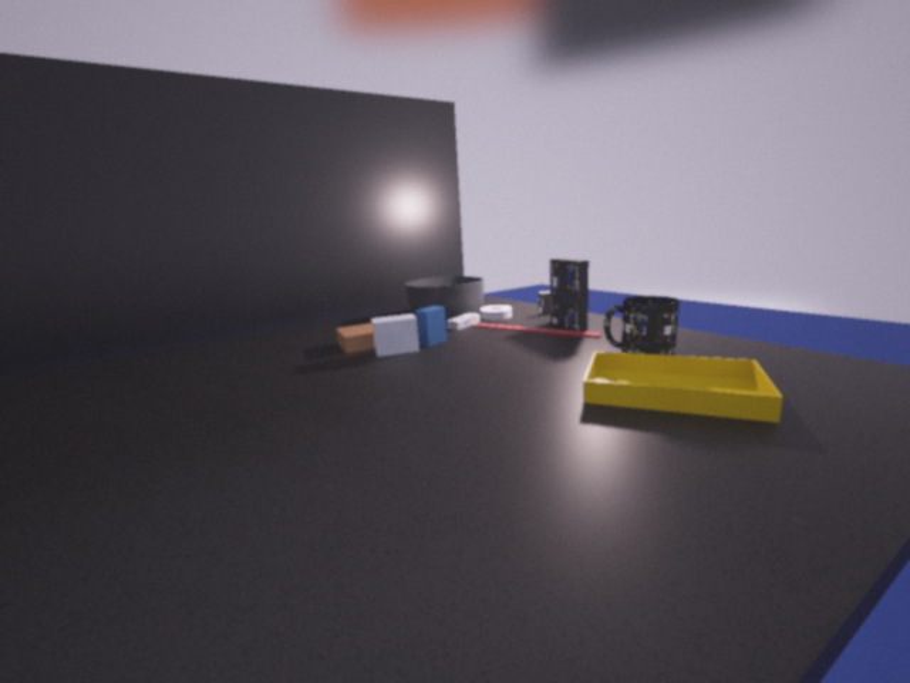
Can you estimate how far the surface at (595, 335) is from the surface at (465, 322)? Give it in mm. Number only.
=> 269
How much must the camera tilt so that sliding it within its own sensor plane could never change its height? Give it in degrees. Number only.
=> 75
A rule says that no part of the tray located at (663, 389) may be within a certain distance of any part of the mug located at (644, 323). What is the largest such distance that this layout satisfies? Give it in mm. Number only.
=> 9
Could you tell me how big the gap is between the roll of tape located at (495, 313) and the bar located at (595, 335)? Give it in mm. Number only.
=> 59
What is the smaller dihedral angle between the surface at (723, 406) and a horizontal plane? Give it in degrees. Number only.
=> 90
